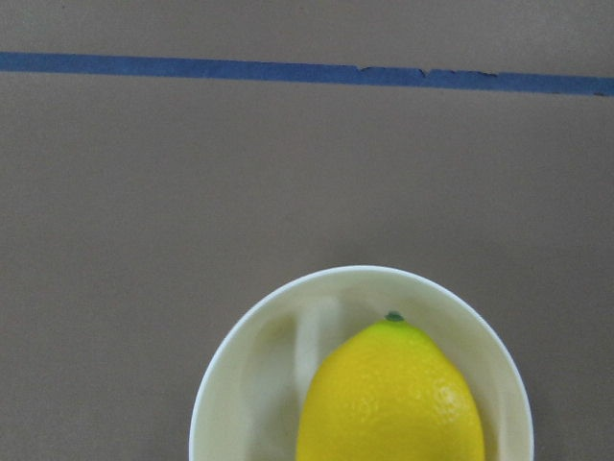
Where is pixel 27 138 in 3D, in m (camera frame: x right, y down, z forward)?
(-0.132, -0.045, 0.210)

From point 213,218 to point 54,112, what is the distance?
0.092 meters

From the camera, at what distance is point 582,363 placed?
0.669 feet

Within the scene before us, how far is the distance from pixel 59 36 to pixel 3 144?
0.193ft

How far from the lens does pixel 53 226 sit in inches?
8.10

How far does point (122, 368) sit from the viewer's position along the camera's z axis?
19.9 centimetres

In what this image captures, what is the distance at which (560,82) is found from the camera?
22.0 cm

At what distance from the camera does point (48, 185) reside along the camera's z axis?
208 millimetres

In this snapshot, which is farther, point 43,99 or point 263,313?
point 43,99

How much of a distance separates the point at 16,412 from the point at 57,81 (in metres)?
0.154

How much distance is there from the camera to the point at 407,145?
21.4 centimetres

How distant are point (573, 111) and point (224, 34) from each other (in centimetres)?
17.6

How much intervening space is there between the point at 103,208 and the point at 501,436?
19.6cm

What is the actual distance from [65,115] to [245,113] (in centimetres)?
8.5

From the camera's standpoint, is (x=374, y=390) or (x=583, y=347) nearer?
(x=374, y=390)

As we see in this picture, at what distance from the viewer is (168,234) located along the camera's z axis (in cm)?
20.7

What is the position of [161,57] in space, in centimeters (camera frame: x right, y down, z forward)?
(-7.1, -8.5, 21.7)

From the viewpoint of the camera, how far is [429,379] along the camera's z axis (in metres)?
0.160

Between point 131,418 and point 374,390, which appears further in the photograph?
point 131,418

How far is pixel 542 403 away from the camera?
201 millimetres

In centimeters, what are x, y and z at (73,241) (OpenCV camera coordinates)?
(-10.8, 0.4, 20.5)
